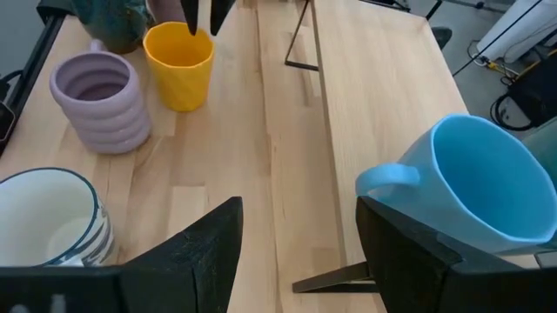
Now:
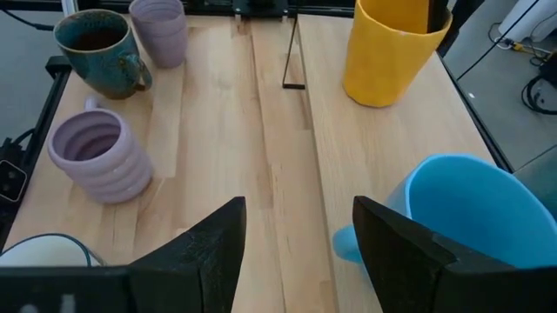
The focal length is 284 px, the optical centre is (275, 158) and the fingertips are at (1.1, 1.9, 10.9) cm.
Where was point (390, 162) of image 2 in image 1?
[394, 132]
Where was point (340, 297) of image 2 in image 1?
[347, 247]
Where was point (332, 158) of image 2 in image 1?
[343, 125]
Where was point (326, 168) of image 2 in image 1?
[337, 133]
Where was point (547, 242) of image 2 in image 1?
[548, 207]
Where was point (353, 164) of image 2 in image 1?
[362, 133]
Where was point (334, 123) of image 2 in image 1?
[345, 93]
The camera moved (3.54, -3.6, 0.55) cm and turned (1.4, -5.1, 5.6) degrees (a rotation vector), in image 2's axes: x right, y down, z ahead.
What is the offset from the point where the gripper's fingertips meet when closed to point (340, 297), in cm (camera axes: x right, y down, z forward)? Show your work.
In image 1: (347, 247)
Lens distortion: small
Without the rotation = (347, 247) rotated by (-1.4, 5.1, -5.6) degrees = (384, 248)
Shift in y = 248 - 297 = -49 px
Pixels from centre = 248 - 158 = 90 px
Depth = (focal length · move down - pixels from centre · move ahead) / shift = (284 · (-3.6) - 90 · 0.55) / (-49) = (-1022.4 - 49.5) / (-49) = -1071.9 / (-49) = 21.9 cm
Right of the camera = (x - centre x) · depth / focal length = (340 - 275) · 21.9 / 284 = 5.0 cm
Down from the camera = (y - centre y) · depth / focal length = (297 - 158) · 21.9 / 284 = 10.7 cm
From the fingertips = (right, down, depth) - fingertips = (5.0, 10.7, 21.9) - (1.1, 1.9, 10.9) = (3.9, 8.8, 11.0) cm
Between the fingers? no
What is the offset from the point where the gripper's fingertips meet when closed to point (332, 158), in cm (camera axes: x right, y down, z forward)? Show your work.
In image 1: (343, 125)
Lens distortion: small
Without the rotation = (343, 125) rotated by (-1.4, 5.1, -5.6) degrees = (367, 123)
Shift in x = 367 - 332 = 35 px
Pixels from centre = 367 - 275 = 92 px
Depth = (focal length · move right - pixels from centre · move ahead) / shift = (284 · 3.54 - 92 · 0.55) / 35 = (1005.36 - 50.6) / 35 = 954.76 / 35 = 27.3 cm
Right of the camera = (x - centre x) · depth / focal length = (332 - 275) · 27.3 / 284 = 5.5 cm
Down from the camera = (y - centre y) · depth / focal length = (158 - 158) · 27.3 / 284 = 0.0 cm
From the fingertips = (right, down, depth) - fingertips = (5.5, 0.0, 27.3) - (1.1, 1.9, 10.9) = (4.4, -1.9, 16.4) cm
Between the fingers? no
